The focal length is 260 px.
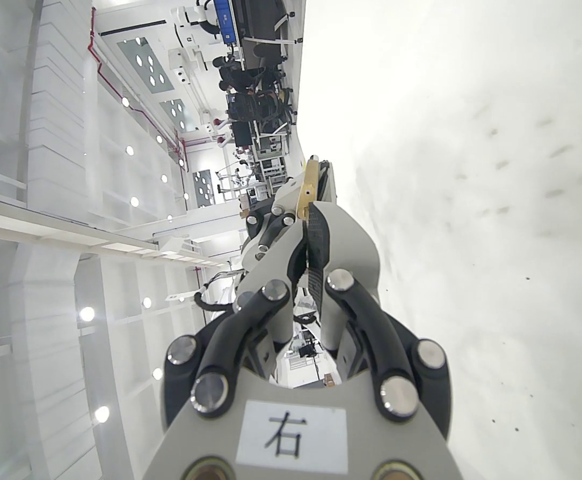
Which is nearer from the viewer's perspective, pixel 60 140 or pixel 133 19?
pixel 60 140

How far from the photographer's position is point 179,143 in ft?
19.255

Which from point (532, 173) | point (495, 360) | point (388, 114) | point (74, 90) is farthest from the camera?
point (74, 90)

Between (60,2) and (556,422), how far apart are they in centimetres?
523.1

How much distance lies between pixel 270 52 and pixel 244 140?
5.038 ft

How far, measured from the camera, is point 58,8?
278.4cm

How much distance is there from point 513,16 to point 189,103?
255.84 inches

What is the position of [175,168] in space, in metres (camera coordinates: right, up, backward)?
(-2.678, 1.683, -5.912)

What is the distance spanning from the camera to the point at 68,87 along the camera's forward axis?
3.061 m

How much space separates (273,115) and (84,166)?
113.52 inches

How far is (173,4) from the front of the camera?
3831mm

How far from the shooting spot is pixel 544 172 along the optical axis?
0.326 ft

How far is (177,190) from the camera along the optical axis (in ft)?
19.273

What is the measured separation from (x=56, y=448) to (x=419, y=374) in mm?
4061

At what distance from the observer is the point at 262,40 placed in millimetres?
2641

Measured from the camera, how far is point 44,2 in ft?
8.999

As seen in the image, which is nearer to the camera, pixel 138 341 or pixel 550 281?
pixel 550 281

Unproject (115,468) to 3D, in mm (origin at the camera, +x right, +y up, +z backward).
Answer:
(-2214, -2894, -3171)

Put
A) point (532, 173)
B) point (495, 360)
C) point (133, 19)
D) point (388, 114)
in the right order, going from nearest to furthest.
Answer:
point (532, 173) → point (495, 360) → point (388, 114) → point (133, 19)

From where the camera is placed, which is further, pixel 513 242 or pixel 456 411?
pixel 456 411

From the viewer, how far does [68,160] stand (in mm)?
3038

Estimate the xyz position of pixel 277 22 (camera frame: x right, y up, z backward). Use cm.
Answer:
(-13.7, 239.6, -257.9)

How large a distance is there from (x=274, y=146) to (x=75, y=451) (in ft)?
16.917
